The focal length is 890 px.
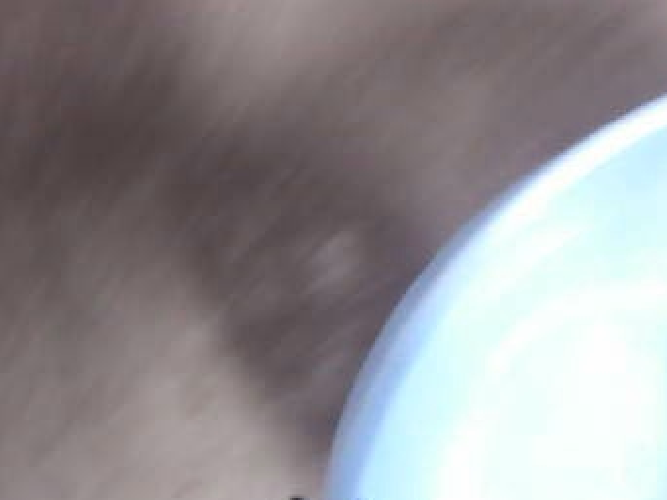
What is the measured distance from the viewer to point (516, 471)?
15.7 centimetres

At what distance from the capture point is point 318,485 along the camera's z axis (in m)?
0.202

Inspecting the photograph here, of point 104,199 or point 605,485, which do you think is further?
point 104,199

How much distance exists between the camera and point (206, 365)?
0.657ft

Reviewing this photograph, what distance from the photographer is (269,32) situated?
0.685 ft

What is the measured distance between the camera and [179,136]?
203 millimetres

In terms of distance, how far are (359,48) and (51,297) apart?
0.298ft

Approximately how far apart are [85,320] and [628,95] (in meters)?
0.143

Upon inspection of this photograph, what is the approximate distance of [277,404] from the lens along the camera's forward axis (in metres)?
0.203

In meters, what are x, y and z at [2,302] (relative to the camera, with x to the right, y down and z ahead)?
(-0.072, 0.012, 0.193)

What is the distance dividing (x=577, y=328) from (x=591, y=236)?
0.058 ft

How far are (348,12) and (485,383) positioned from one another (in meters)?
0.100

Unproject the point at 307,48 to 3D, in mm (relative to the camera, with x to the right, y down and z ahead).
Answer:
(-6, -47, 210)

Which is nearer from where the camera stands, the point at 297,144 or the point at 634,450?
the point at 634,450

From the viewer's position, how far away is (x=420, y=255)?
21.1 cm

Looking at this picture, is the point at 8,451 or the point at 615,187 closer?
the point at 615,187

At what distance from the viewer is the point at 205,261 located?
0.202 meters

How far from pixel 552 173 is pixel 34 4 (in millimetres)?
135

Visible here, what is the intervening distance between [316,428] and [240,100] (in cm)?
7.8

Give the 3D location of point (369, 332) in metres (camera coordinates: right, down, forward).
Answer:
(0.009, 0.019, 0.208)

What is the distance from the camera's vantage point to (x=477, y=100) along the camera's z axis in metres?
0.217
